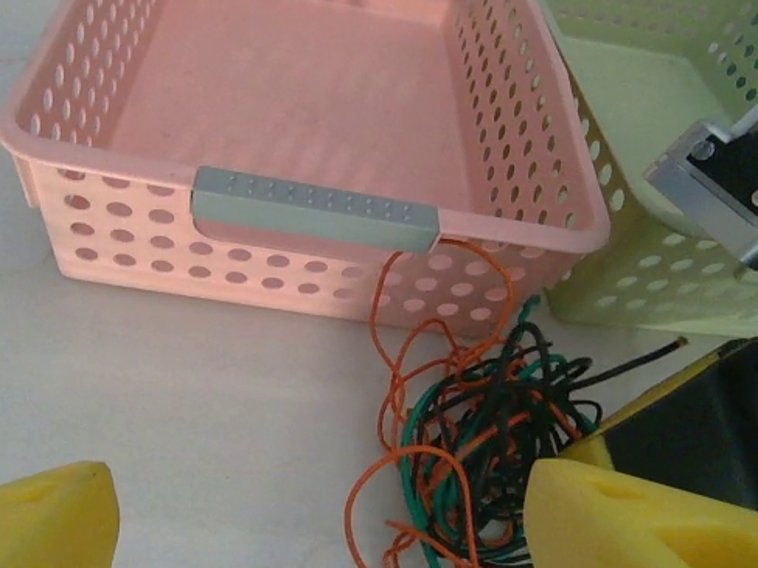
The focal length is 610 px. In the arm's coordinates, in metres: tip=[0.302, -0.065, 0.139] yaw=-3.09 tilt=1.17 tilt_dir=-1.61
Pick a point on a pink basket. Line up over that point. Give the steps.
Pink basket: pixel (381, 72)
Where the gripper would land: below the picture
Error right in the picture ≈ 0.066 m
Error up in the picture ≈ 0.308 m
Picture right, in the arm's axes = (cos(yaw), sin(yaw)) = (cos(-3.09), sin(-3.09)) = (-0.999, -0.052)
Picture up, in the arm's axes = (-sin(yaw), cos(yaw)) = (0.052, -0.999)
Move = error right · picture right + error up · picture up = 0.066 · (-0.999, -0.052) + 0.308 · (0.052, -0.999) = (-0.050, -0.311) m
Goal = tip + move = (0.302, -0.065) + (-0.050, -0.311) = (0.252, -0.376) m
Distance to move = √((-0.050)² + (-0.311)²) = 0.315 m
Already lined up (within 0.02 m)? 0.315 ≥ 0.02, so no
